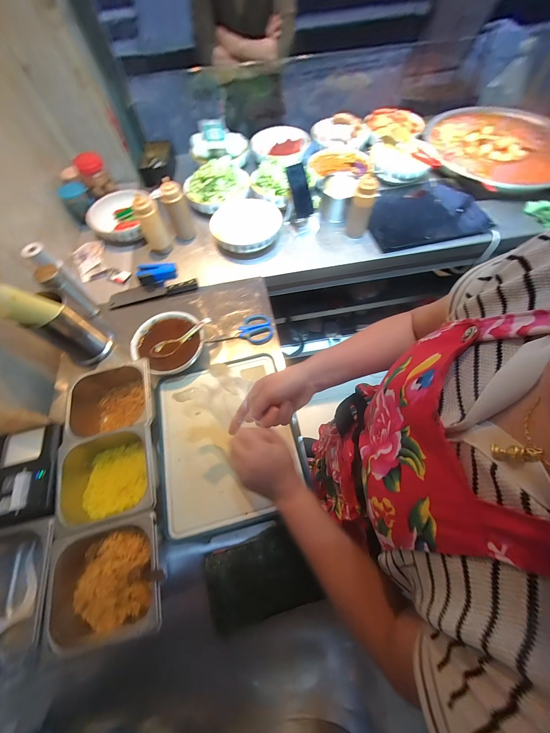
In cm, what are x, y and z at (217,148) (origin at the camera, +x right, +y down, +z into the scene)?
(-22.0, -83.2, 96.5)

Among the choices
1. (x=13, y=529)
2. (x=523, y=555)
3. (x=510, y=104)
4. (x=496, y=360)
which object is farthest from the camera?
(x=510, y=104)

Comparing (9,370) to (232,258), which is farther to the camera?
(232,258)

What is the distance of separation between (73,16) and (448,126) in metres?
1.400

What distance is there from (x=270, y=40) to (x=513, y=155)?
100.3cm

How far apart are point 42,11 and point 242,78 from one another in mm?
696

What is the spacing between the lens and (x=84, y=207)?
88.7 cm

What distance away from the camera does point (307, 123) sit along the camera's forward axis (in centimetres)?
134.0

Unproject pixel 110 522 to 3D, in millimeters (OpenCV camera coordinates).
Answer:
(-290, 274, 444)

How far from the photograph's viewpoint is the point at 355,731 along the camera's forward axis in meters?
0.400

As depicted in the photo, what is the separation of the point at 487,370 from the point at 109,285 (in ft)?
3.184

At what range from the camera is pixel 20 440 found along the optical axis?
0.508m

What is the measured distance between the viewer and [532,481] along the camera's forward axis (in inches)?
6.09

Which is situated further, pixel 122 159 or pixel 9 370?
pixel 122 159

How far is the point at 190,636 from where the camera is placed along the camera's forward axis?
647mm

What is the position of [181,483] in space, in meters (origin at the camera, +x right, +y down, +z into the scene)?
(-0.198, 0.247, 0.534)

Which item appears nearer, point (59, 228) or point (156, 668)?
point (156, 668)

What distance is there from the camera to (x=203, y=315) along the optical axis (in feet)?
2.437

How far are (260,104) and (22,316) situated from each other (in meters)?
1.265

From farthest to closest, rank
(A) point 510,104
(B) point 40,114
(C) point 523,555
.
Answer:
(A) point 510,104, (B) point 40,114, (C) point 523,555

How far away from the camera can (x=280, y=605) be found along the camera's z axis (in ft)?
1.417

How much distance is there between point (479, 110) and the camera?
1.172 meters

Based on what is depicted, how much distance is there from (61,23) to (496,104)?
5.689 ft
